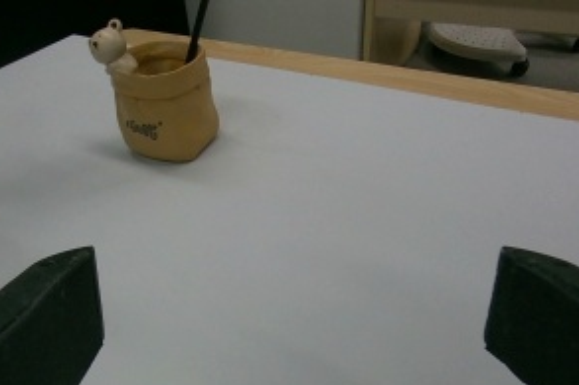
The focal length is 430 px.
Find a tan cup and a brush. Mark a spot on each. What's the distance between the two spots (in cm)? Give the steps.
Tan cup: pixel (166, 111), depth ≈ 32.6 cm
Brush: pixel (194, 42), depth ≈ 33.3 cm
Difference across the image ≈ 6.0 cm
Depth difference = 33.3 − 32.6 = 0.7 cm
Total distance = √(difference across the image² + depth difference²) = √(6.0² + 0.7²) = 6.0 cm
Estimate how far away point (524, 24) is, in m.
1.198
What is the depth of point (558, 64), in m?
1.662
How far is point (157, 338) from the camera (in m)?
0.235
